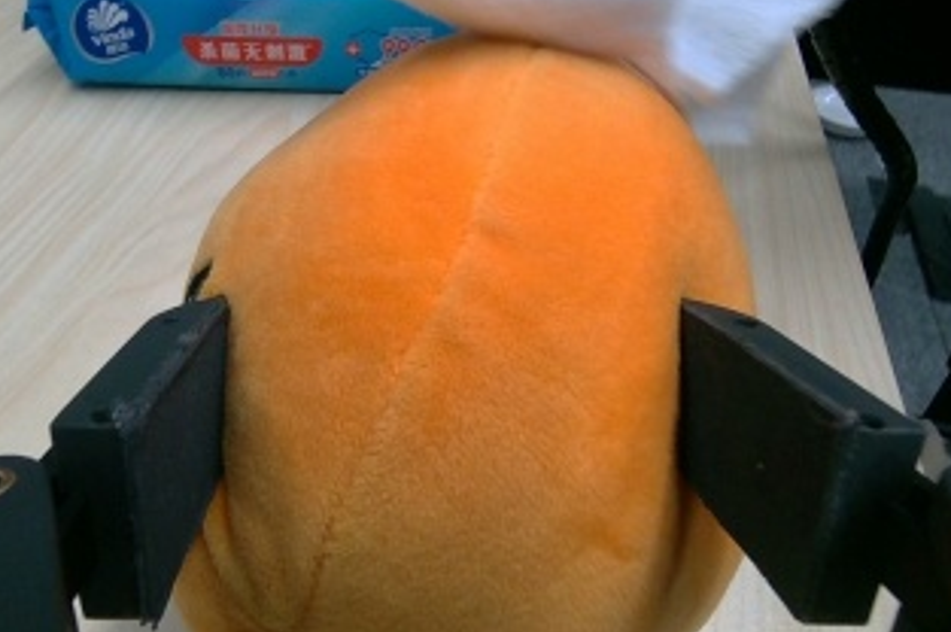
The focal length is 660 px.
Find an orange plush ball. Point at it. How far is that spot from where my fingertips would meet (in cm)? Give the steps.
Where the fingertips would meet: at (445, 342), depth ≈ 11.4 cm
Orange plush ball: at (457, 250), depth ≈ 8.0 cm
Ahead = object depth - fingertip depth = 8.0 - 11.4 = -3.4 cm
Right of the fingertips ≈ -0.1 cm
Down from the fingertips ≈ -1.3 cm
Straight-line distance = √(ahead² + right² + down²) = √((-3.4)² + (-0.1)² + (-1.3)²) = 3.6 cm
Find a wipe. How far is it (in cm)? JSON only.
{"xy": [676, 1], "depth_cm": 11.4}
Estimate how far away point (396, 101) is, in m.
0.093
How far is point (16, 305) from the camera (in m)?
0.223
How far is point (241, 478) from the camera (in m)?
0.084
